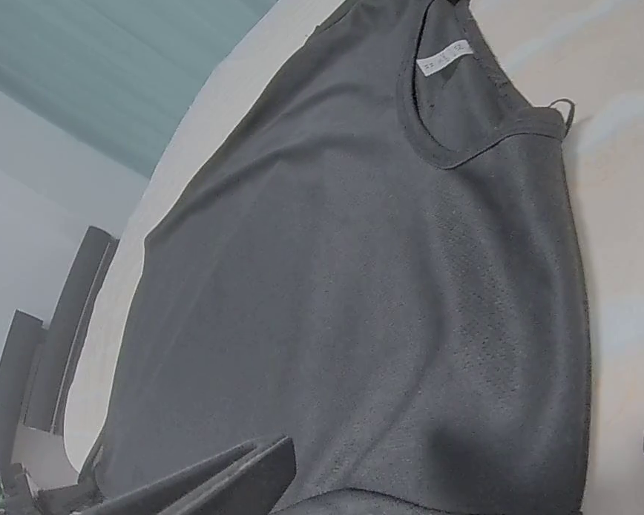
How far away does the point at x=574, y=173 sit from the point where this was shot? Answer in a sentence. The point at x=574, y=173 appears at a camera distance of 0.118 meters.
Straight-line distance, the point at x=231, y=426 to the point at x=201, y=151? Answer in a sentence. The point at x=231, y=426 and the point at x=201, y=151 sit about 0.589 meters from each other.
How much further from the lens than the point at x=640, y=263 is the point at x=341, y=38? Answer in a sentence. The difference in camera distance, the point at x=341, y=38 minus the point at x=640, y=263, is 0.272 meters.
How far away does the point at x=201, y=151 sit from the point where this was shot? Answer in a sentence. The depth of the point at x=201, y=151 is 0.721 meters.
